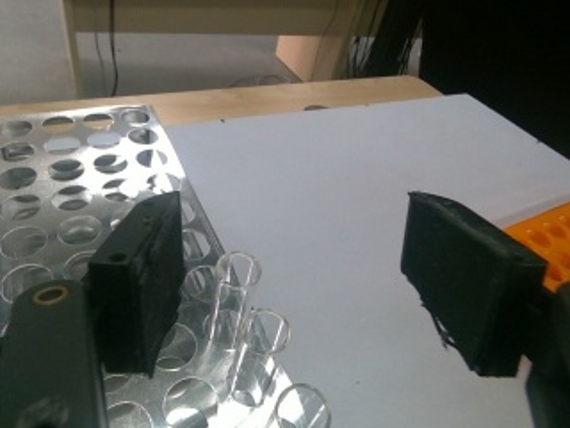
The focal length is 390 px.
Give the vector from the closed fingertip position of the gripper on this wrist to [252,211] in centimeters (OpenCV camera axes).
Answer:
(-2.9, -0.4, 20.5)

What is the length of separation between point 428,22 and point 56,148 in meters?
1.471

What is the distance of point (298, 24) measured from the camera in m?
1.603

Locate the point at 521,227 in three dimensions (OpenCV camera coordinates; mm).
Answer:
(172, 10, 296)

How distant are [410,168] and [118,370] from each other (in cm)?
38.6

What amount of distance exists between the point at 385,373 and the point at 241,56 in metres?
2.219

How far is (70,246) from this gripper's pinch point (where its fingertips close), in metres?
0.112

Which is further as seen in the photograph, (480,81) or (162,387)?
(480,81)

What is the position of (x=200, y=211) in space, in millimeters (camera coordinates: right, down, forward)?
(-45, -1, 202)

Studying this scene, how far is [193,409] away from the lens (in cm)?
13.1

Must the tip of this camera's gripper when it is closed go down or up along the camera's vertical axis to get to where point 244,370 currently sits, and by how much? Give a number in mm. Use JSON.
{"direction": "down", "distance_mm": 57}

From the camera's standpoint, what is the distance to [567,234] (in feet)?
0.988

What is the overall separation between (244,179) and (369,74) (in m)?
1.327

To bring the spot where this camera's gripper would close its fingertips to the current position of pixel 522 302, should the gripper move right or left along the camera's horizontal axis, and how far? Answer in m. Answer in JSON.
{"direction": "right", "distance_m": 0.041}

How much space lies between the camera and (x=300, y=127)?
0.428 m

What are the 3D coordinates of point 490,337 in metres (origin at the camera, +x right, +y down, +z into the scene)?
(0.038, 0.023, 0.075)

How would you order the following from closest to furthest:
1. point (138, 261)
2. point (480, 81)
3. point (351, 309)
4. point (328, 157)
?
point (138, 261)
point (351, 309)
point (328, 157)
point (480, 81)

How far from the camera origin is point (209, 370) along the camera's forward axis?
5.59 inches

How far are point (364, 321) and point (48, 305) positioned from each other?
228 millimetres

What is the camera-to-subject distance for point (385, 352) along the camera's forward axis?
0.822ft

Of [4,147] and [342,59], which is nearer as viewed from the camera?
[4,147]

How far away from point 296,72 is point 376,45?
740mm

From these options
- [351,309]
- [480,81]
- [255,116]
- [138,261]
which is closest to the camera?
[138,261]

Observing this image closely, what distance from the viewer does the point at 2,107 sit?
37.7 centimetres

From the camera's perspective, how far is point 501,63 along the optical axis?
113.9 centimetres

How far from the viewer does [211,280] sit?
17.1cm

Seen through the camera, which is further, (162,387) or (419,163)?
(419,163)
